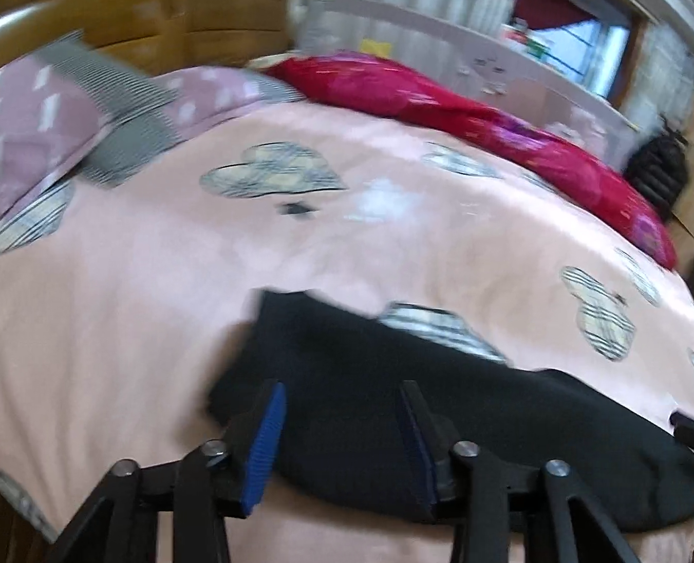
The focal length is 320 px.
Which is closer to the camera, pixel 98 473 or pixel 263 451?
pixel 263 451

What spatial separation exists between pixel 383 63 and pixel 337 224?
887mm

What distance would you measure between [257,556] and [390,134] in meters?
0.776

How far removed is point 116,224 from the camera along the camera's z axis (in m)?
0.289

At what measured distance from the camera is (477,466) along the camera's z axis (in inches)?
2.48

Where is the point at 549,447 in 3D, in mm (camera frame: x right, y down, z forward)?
(159, 124, 184)

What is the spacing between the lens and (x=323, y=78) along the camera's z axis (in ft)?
2.511

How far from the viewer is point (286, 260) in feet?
1.011

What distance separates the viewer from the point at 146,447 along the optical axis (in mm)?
151

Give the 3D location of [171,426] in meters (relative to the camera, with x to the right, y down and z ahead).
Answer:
(-0.114, 0.092, 0.166)

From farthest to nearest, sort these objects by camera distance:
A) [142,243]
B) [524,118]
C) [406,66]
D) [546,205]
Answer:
[524,118], [406,66], [546,205], [142,243]

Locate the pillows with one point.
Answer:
(33, 131)

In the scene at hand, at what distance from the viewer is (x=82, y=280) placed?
0.221 meters

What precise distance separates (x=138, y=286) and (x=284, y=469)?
20.0cm

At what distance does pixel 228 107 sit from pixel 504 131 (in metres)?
0.747

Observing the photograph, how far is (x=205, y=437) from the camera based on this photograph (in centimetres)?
16.8

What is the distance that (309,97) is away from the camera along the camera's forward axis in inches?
31.28

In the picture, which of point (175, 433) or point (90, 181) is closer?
point (175, 433)
